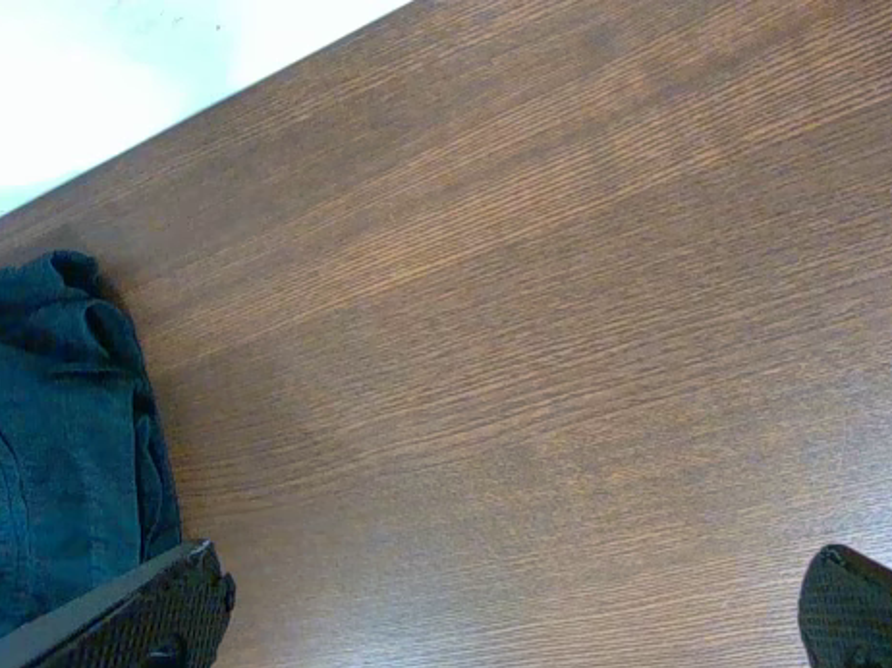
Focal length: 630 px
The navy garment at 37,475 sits 0.36 meters from the camera.
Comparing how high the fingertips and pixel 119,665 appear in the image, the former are higher.
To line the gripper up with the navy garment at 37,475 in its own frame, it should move 0.28 meters left and 0.15 meters down.
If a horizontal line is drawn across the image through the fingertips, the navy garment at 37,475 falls above it.
